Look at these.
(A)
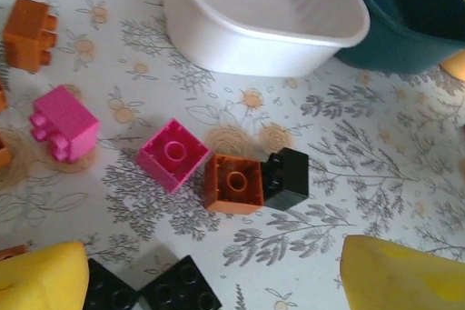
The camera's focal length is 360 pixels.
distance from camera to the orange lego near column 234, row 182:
0.226 m.
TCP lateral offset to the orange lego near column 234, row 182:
Right 0.015 m.
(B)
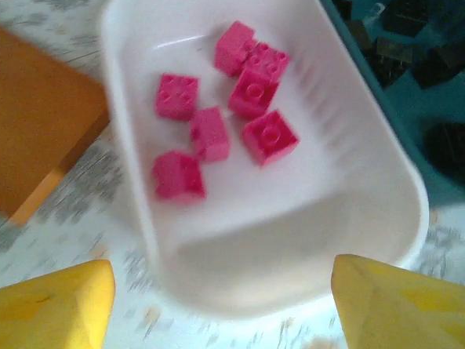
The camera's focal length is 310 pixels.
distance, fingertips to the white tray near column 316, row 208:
0.157 m.
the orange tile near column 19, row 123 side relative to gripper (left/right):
Left.
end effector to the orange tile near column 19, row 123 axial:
0.149 m.
